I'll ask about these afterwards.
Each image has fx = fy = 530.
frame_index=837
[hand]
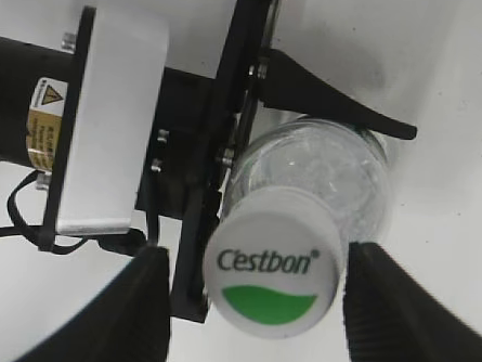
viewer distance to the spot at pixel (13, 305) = 35.3 cm
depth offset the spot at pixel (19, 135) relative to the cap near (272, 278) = 9.4 cm
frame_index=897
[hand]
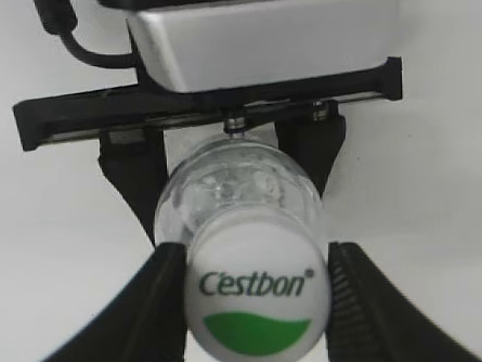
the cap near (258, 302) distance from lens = 10.4 cm
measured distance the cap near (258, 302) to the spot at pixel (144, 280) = 2.2 cm
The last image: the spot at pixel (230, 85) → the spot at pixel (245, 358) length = 6.5 cm
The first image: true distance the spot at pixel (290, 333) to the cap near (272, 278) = 1.4 cm
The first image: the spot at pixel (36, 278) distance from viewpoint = 34.3 cm
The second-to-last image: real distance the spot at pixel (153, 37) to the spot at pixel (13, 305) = 26.4 cm
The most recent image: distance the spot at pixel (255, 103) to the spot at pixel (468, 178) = 13.7 cm
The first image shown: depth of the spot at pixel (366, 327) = 10.2 cm
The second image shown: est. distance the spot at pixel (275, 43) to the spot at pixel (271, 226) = 4.9 cm
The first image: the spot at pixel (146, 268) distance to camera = 10.4 cm
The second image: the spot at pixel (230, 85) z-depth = 13.3 cm
